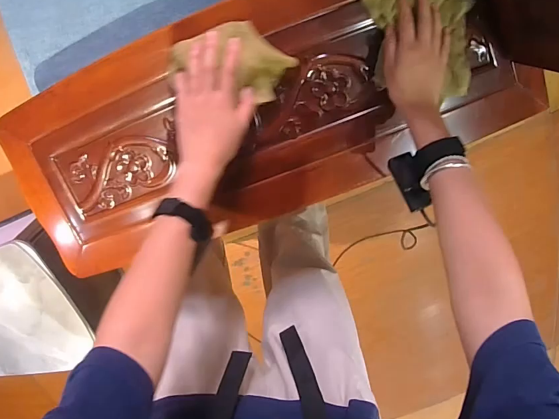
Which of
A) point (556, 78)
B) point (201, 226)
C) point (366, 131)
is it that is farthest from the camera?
point (556, 78)

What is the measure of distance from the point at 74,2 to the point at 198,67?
1.091ft

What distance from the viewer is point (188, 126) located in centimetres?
46.9

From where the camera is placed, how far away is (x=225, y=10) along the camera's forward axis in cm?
46.1

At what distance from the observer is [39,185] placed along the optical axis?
1.804 feet

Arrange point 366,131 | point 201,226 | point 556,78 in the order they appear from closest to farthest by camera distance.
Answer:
point 201,226, point 366,131, point 556,78

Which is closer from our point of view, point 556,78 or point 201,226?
point 201,226

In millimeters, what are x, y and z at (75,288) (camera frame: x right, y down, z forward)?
(-460, 193, 849)

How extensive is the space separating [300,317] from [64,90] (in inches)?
21.49

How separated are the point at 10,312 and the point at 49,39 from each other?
2.302ft

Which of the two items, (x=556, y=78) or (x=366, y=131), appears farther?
(x=556, y=78)

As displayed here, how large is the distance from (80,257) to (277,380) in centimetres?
39.8

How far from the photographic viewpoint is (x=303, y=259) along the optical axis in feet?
2.89

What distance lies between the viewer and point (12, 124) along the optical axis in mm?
508

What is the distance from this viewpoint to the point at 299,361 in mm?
608

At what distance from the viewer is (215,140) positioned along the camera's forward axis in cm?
46.8

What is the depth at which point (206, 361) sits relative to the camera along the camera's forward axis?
637 mm

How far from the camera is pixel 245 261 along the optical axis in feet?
4.40

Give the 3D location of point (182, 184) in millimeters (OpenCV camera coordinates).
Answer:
(-105, -27, 437)

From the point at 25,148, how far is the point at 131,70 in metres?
0.21

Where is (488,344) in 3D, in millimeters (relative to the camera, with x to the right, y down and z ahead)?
(165, 110, 281)

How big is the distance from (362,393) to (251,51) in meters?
0.51
